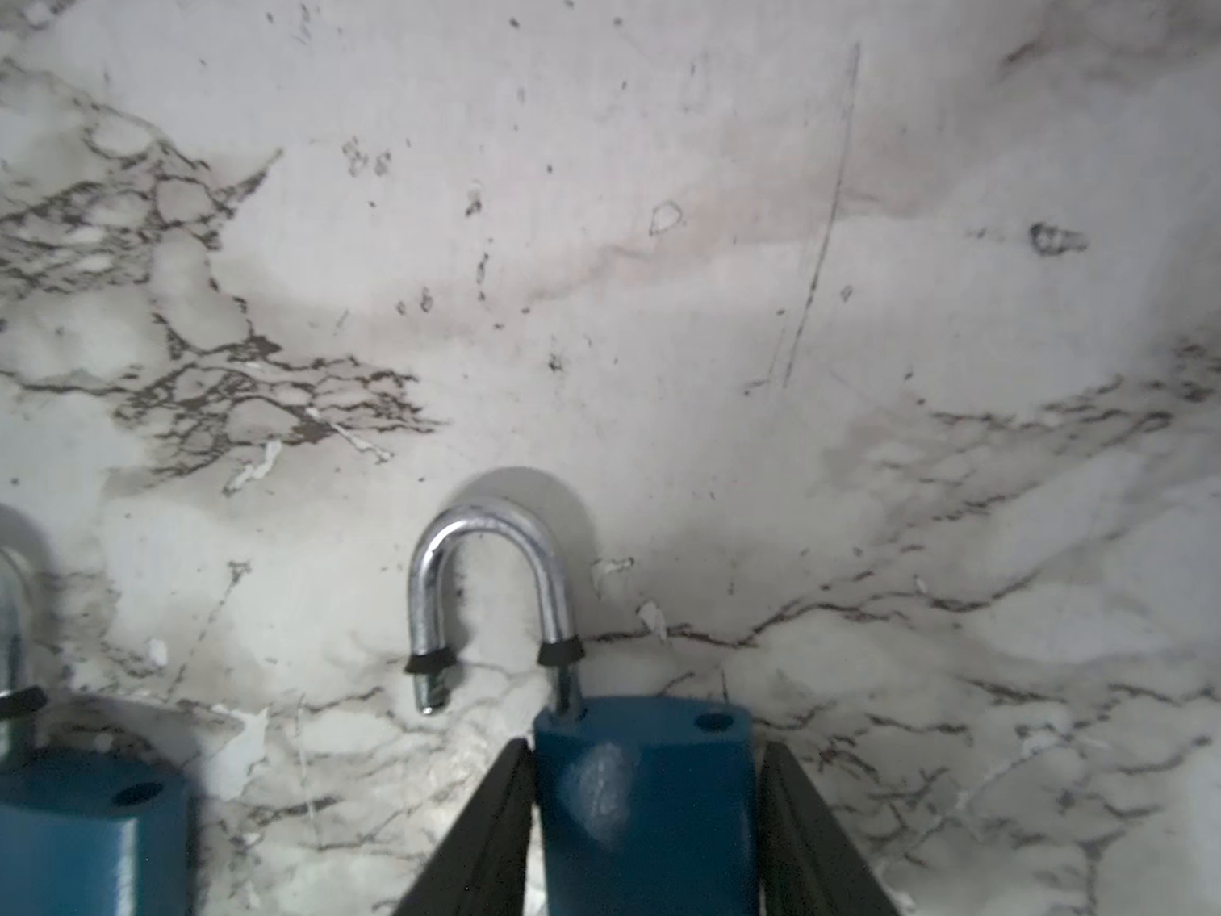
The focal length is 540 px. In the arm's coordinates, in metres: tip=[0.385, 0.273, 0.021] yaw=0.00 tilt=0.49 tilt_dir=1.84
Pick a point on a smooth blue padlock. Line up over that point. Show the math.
Smooth blue padlock: at (649, 821)
Spot straight below the gripper: (647, 773)
Error right in the image ≈ 0.001 m
Error up in the image ≈ -0.002 m
Image right, in the arm's axes = (cos(yaw), sin(yaw)) = (cos(0.00), sin(0.00)) = (1.000, 0.000)
Image up, in the arm's axes = (-sin(yaw), cos(yaw)) = (0.000, 1.000)
Move = error right * image right + error up * image up = 0.001 * (1.000, 0.000) + (-0.002) * (0.000, 1.000) = (0.001, -0.002) m
Target = tip + move = (0.385, 0.273) + (0.001, -0.002) = (0.386, 0.271) m
Distance to move = sqrt(0.001^2 + (-0.002)^2) = 0.002 m
Already lined up (within 0.02 m)? 0.002 < 0.02, so yes
